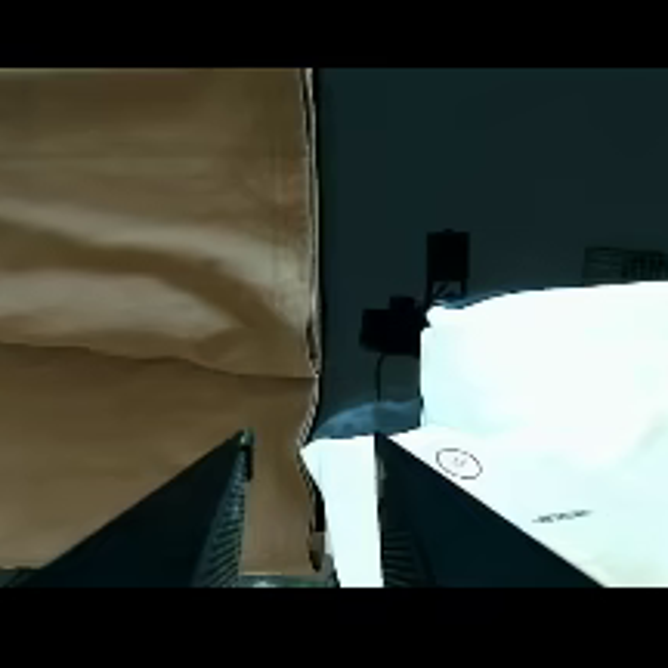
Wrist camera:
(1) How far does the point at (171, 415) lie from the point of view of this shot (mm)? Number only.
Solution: 419
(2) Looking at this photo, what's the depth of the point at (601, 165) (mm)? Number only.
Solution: 382
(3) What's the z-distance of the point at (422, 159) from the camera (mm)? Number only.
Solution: 390
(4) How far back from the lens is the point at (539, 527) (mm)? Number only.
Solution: 377
